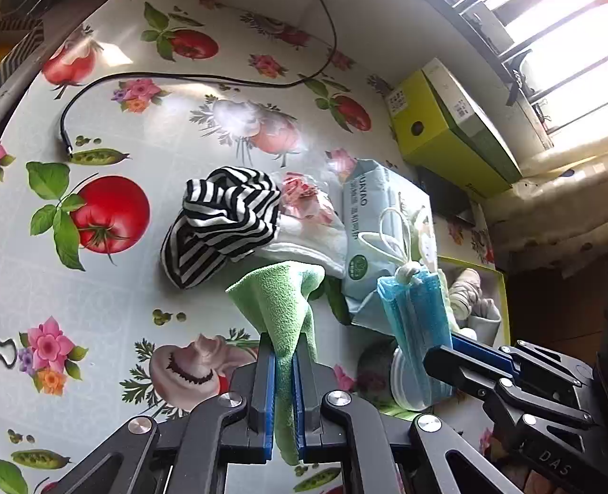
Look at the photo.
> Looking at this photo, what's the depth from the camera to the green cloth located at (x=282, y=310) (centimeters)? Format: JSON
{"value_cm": 10.6}
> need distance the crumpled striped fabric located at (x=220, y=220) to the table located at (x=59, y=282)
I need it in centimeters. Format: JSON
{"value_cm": 13.3}
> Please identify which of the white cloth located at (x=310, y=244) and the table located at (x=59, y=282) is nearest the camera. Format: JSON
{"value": "table"}
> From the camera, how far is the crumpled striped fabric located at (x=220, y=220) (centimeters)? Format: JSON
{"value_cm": 18.6}
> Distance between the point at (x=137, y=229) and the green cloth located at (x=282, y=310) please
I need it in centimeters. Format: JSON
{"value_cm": 15.8}
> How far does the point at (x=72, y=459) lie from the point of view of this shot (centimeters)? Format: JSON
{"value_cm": 11.6}
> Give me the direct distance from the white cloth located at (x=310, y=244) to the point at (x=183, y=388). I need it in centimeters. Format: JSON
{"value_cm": 15.9}
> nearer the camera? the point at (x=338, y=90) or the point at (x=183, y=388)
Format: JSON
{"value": "point at (x=183, y=388)"}
